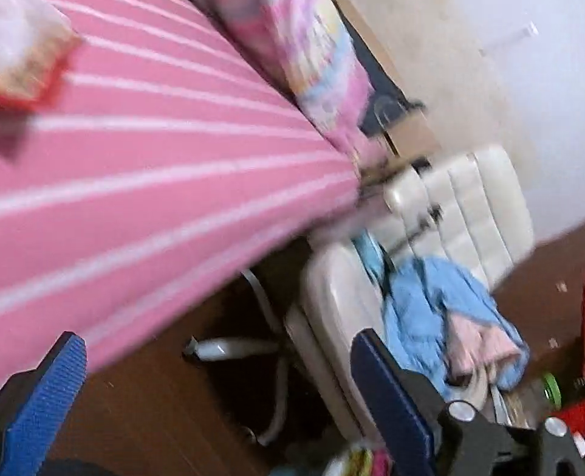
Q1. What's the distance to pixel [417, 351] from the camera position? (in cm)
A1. 93.4 centimetres

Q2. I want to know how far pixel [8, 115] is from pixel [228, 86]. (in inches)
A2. 19.0 inches

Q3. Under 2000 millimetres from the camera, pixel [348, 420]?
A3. yes

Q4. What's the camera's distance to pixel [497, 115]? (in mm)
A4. 1476 millimetres

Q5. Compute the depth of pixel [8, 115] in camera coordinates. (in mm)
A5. 218 millimetres

